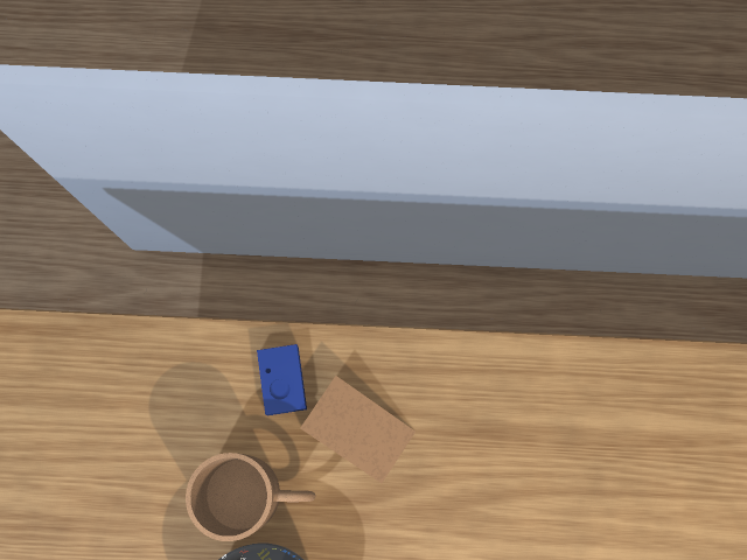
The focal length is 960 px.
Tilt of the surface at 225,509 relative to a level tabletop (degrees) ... 0
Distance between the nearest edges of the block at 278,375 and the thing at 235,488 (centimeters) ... 4.6
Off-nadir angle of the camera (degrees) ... 11
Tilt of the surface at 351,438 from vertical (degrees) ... 70
